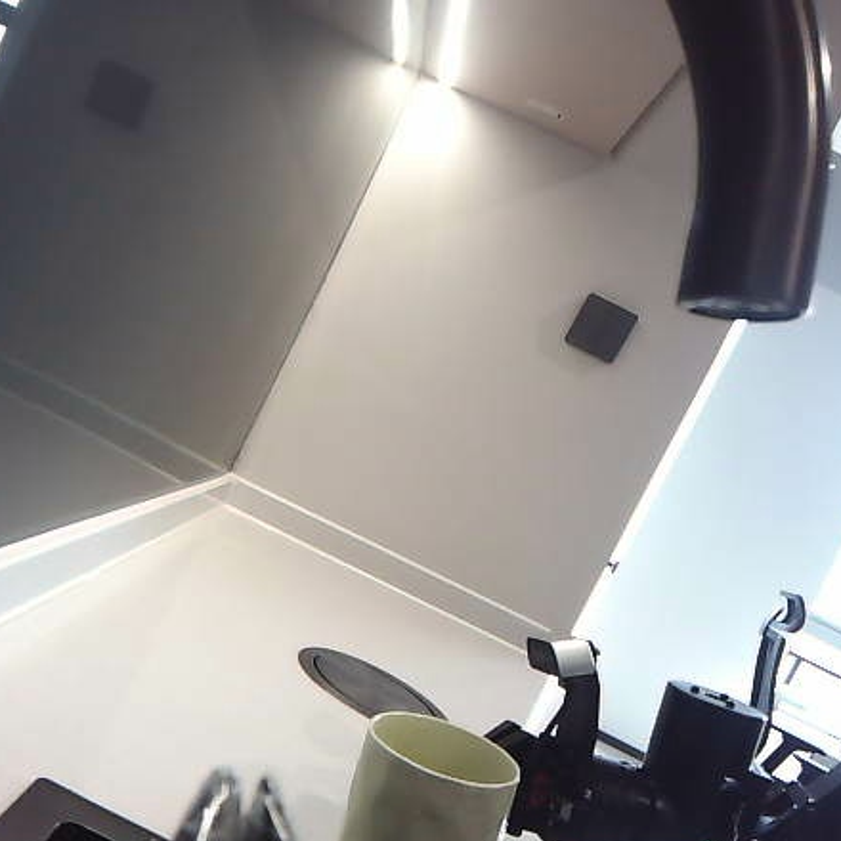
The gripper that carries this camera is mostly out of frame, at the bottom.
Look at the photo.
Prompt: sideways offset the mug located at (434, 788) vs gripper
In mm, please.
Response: Right: 62 millimetres

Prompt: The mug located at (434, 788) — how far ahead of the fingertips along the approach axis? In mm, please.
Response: 250 millimetres

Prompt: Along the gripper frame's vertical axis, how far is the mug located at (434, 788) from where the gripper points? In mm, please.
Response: Down: 290 millimetres

